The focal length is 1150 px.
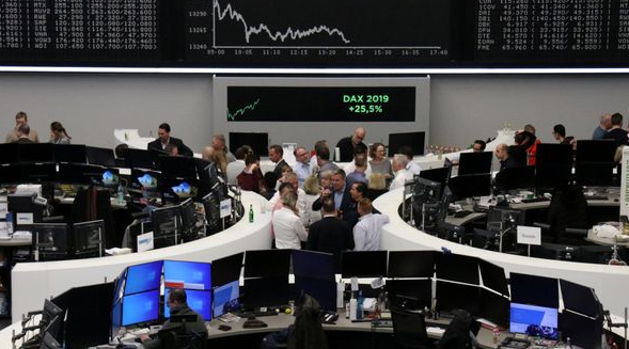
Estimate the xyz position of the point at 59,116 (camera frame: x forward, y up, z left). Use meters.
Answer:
(18.32, 0.92, 4.06)

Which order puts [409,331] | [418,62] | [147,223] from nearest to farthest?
[409,331] → [147,223] → [418,62]

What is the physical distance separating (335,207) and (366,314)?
279 centimetres

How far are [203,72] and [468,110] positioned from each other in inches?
166

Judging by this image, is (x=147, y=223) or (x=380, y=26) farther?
(x=380, y=26)

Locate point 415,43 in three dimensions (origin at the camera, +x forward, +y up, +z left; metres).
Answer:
(17.71, 2.02, -1.56)

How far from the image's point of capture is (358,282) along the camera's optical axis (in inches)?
390

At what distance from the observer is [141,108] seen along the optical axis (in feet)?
60.0

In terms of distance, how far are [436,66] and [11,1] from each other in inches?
260

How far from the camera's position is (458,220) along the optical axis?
1371 cm

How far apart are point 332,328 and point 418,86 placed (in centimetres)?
886

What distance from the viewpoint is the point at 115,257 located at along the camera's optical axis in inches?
406

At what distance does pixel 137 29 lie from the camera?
17716 mm

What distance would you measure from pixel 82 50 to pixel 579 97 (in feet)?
25.6

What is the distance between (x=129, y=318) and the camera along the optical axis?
9.03 m

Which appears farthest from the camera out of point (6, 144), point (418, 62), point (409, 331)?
point (418, 62)

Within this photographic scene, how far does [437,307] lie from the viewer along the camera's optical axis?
386 inches

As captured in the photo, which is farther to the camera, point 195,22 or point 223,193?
point 195,22

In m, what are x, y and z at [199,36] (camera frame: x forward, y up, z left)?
(17.75, 2.12, 1.78)

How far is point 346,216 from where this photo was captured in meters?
12.6

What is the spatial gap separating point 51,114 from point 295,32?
13.5 feet

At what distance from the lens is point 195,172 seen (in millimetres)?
13591

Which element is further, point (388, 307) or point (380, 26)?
point (380, 26)
